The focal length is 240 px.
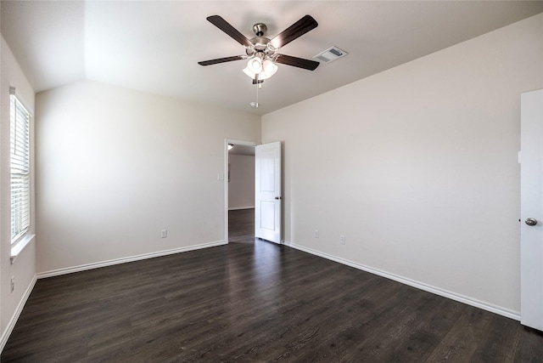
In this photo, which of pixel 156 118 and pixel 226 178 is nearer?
pixel 156 118

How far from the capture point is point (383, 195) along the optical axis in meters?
3.16

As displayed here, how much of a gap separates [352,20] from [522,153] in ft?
6.13

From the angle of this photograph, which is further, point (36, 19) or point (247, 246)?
point (247, 246)

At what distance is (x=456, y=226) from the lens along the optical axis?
2527 millimetres

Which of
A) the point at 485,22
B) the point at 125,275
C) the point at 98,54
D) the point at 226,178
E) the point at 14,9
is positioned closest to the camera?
the point at 14,9

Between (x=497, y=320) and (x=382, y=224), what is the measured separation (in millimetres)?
1344

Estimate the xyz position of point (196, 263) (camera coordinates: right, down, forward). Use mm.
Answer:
(-1128, 1237, 3594)

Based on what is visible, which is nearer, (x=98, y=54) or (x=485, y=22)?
(x=485, y=22)

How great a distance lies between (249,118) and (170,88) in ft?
5.69

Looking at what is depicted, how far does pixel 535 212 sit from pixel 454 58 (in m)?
1.66

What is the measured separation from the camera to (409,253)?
2.89 m

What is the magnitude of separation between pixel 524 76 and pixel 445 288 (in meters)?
2.19

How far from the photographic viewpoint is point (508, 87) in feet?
7.29

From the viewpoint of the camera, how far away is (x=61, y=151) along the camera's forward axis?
316 cm

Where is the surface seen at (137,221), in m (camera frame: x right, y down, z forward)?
(-2.11, 0.62, 3.75)

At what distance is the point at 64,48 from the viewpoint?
2.33m

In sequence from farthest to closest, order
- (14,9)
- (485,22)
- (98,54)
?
(98,54) > (485,22) > (14,9)

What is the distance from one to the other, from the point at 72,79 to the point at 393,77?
4135 millimetres

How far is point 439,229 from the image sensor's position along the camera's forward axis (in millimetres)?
2645

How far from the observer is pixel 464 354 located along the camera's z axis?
1.76 meters

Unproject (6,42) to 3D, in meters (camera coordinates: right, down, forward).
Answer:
(-2.19, -1.14, 1.98)

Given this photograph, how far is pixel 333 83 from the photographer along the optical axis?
351 centimetres
